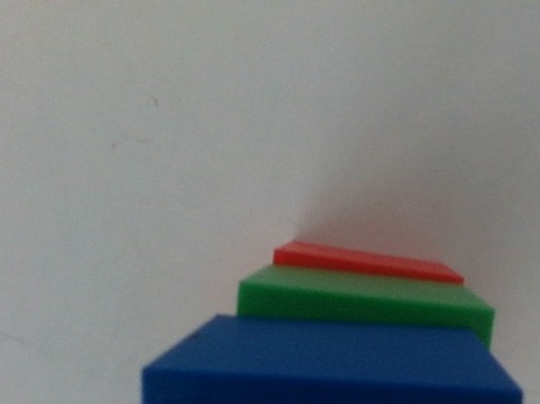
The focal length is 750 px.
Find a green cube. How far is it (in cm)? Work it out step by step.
Pixel: (284, 291)
Edge pixels: (240, 286), (493, 317)
Size in pixels = sqrt((493 - 240)**2 + (317 - 286)**2) = 255 px
True size ~ 5.7 cm
Distance from the camera = focal length * true size / size in pixels = 750 * 5.7 / 255 = 16.8 cm
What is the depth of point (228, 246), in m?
0.238
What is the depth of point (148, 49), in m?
0.236
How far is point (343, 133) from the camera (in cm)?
23.2
